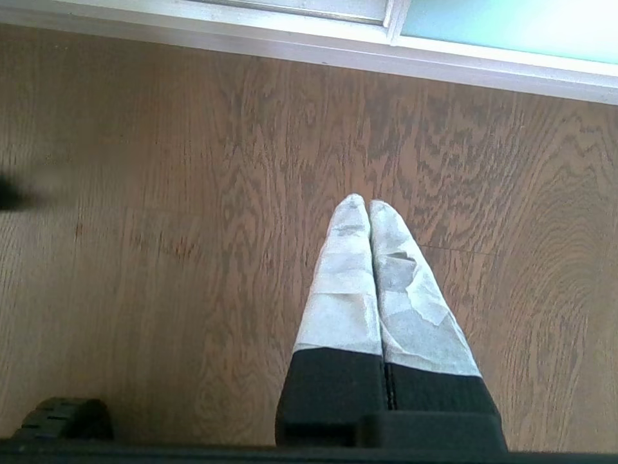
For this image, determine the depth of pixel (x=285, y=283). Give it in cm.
56.5 cm
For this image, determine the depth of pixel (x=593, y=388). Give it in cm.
55.6 cm
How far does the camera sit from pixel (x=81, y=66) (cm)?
56.7 cm
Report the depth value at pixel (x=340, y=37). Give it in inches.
18.8 in
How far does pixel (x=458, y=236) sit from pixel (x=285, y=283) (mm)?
241 mm
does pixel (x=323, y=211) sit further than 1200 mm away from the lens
no
